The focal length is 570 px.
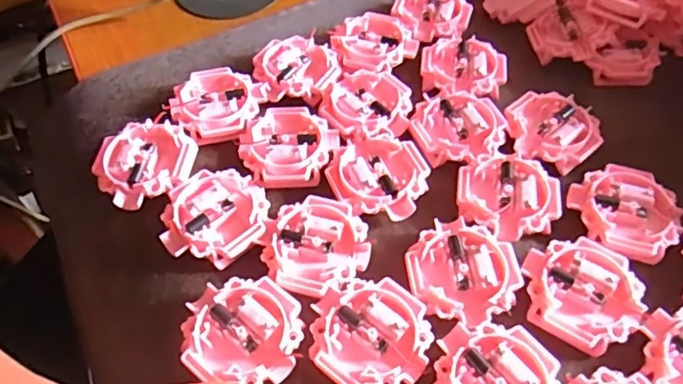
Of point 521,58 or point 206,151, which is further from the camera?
point 521,58

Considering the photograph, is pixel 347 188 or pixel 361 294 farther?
pixel 347 188

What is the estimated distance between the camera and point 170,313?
0.904 feet

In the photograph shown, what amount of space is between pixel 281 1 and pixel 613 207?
0.886 ft

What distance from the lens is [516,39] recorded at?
0.39 meters

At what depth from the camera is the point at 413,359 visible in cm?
25.1

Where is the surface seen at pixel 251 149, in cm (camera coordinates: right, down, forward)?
(-5.0, -2.4, 31.8)

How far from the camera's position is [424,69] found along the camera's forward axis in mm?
360

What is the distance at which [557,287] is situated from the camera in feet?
0.87

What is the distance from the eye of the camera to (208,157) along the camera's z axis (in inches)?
12.96

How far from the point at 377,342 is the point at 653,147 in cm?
21.7

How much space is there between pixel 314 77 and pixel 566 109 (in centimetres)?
15.1

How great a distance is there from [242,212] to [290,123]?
0.214 feet

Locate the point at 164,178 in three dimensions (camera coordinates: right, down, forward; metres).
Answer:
(-0.094, -0.007, 0.303)

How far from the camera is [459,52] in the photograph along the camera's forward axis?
1.205 feet

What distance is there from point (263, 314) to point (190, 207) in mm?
72

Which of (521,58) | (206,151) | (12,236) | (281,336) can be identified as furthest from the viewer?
(12,236)

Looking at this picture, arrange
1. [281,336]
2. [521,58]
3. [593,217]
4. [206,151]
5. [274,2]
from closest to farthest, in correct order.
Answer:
[281,336], [593,217], [206,151], [521,58], [274,2]

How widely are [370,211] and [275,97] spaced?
0.331 ft

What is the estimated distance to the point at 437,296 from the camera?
0.862ft

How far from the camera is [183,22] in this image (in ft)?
1.36

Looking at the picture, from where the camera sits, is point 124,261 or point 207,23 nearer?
point 124,261

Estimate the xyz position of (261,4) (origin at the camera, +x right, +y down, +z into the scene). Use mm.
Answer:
(-61, -141, 428)
